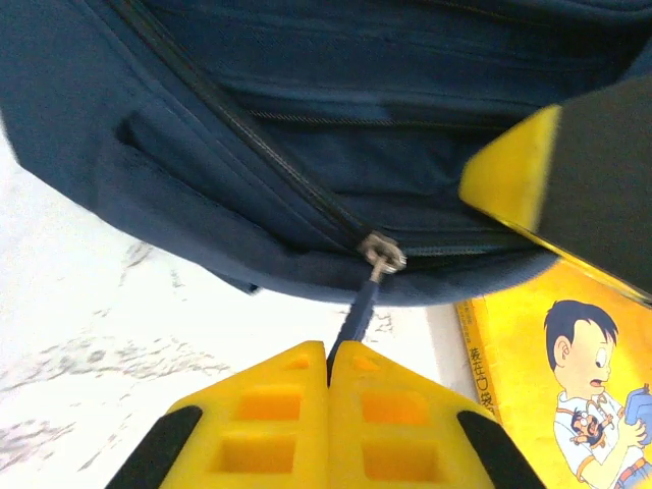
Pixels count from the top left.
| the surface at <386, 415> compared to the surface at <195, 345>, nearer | surface at <386, 415> |
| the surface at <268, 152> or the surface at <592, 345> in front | surface at <268, 152> |
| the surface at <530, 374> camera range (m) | 0.20 |
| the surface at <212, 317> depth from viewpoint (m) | 0.17 |
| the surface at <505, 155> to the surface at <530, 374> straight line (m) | 0.13 |
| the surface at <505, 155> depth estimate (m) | 0.12 |
